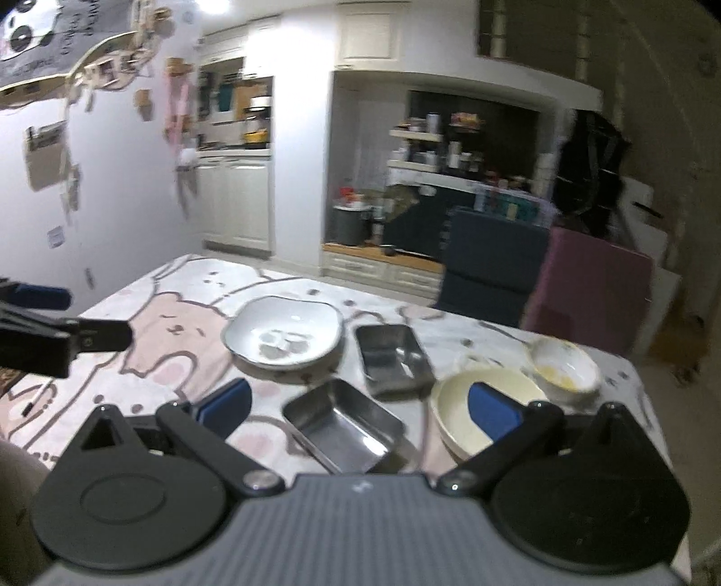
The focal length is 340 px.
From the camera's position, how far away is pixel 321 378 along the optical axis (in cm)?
49.7

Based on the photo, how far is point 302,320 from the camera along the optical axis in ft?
2.080

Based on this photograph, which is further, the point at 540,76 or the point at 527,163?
the point at 527,163

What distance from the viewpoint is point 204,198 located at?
8.435ft

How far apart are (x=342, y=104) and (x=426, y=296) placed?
1.486 m

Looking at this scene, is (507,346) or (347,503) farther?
(507,346)

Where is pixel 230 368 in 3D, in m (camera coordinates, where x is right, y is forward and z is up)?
(-0.208, 0.499, -0.100)

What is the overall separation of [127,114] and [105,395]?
35.28 inches

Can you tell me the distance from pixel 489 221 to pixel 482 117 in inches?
53.89

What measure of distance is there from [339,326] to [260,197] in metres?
2.141

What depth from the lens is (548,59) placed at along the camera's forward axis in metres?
1.332

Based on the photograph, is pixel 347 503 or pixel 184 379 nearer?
pixel 347 503

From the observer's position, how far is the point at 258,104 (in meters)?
2.094

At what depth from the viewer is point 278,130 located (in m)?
2.064

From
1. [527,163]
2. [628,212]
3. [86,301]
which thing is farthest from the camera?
[527,163]

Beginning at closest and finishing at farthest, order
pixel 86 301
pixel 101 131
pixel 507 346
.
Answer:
pixel 507 346 < pixel 101 131 < pixel 86 301

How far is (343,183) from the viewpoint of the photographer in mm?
2394

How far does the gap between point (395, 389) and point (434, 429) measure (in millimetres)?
81

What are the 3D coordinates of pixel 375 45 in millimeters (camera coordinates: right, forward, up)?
(84, 1580, 1578)

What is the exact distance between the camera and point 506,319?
127.7cm

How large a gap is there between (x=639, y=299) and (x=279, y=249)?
103.82 inches

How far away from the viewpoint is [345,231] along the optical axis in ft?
7.664

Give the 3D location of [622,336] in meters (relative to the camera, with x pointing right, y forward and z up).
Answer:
(1.750, 1.742, -0.205)
